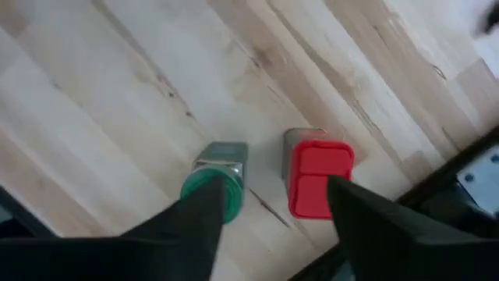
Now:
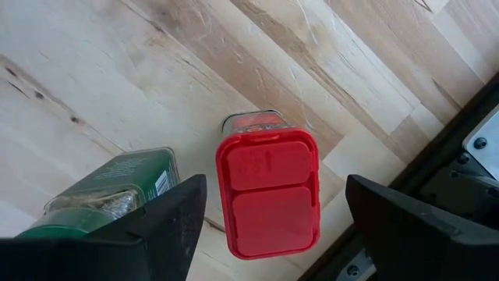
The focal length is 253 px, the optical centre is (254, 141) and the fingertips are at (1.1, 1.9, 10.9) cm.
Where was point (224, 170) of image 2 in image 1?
[298, 160]
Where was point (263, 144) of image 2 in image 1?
[324, 148]
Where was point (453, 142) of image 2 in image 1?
[450, 174]
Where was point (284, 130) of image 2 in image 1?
[337, 142]
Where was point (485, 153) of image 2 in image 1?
[472, 184]
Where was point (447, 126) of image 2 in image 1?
[448, 162]
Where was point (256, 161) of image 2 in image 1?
[318, 158]
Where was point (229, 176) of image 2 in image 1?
[300, 163]
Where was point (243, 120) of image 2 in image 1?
[304, 133]
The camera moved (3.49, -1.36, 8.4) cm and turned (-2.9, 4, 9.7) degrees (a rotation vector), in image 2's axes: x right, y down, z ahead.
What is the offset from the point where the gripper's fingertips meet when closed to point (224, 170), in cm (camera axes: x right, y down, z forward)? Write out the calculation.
In image 1: (298, 160)
Lens distortion: small
Without the rotation = (298, 160) rotated by (2.9, -4, -9.7) degrees = (281, 141)
Shift in x = 281 - 224 = 57 px
Pixels from centre = 281 - 254 = 27 px
Depth = (focal length * move right - pixels from centre * move ahead) / shift = (253 * 3.49 - 27 * 8.4) / 57 = (882.97 - 226.8) / 57 = 656.17 / 57 = 11.5 cm
Right of the camera = (x - centre x) * depth / focal length = (224 - 254) * 11.5 / 253 = -1.4 cm
Down from the camera = (y - centre y) * depth / focal length = (170 - 141) * 11.5 / 253 = 1.3 cm
Offset = (right, down, depth) - fingertips = (-1.4, 1.3, 11.5) - (1.1, 1.9, 10.9) = (-2.5, -0.6, 0.6) cm
Between the fingers? maybe
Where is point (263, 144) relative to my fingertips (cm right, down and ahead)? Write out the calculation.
In image 1: (324, 148)
Lens distortion: small
Without the rotation = (324, 148) rotated by (2.9, -4, -9.7) degrees = (305, 125)
Shift in x = 305 - 263 = 42 px
Pixels from centre = 305 - 254 = 51 px
Depth = (focal length * move right - pixels from centre * move ahead) / shift = (253 * 3.49 - 51 * 8.4) / 42 = (882.97 - 428.4) / 42 = 454.57 / 42 = 10.8 cm
Right of the camera = (x - centre x) * depth / focal length = (263 - 254) * 10.8 / 253 = 0.4 cm
Down from the camera = (y - centre y) * depth / focal length = (144 - 141) * 10.8 / 253 = 0.1 cm
Offset = (right, down, depth) - fingertips = (0.4, 0.1, 10.8) - (1.1, 1.9, 10.9) = (-0.7, -1.8, -0.1) cm
Between the fingers? maybe
